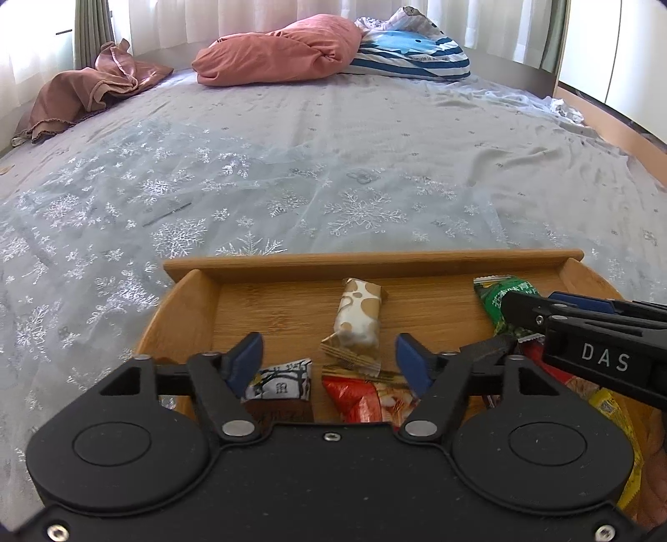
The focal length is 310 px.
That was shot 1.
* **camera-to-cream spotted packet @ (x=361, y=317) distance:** 17.2 cm
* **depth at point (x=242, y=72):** 70.8 cm
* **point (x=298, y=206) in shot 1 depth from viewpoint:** 28.9 cm
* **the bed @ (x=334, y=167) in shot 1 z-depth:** 35.7 cm
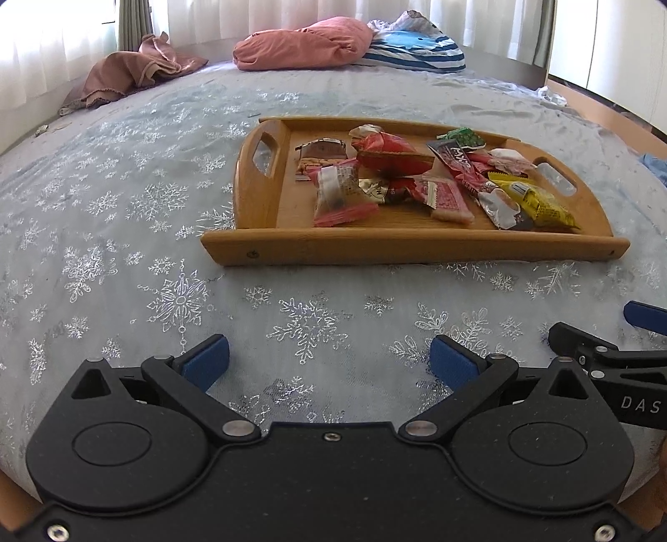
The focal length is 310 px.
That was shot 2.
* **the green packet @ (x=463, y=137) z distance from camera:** 31.8 cm
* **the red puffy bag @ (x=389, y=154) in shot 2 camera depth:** 23.4 cm
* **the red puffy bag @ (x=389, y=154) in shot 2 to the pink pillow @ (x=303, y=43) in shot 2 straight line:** 93.1 cm
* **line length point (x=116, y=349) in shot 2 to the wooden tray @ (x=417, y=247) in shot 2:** 18.7 cm
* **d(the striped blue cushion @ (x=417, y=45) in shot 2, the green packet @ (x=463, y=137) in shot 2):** 107.0 cm
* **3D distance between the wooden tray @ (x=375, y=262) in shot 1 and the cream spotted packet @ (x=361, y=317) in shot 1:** 5.5 cm
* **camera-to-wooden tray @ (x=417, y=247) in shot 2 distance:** 18.9 cm
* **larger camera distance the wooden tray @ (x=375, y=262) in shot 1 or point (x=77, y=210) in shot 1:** point (x=77, y=210) in shot 1
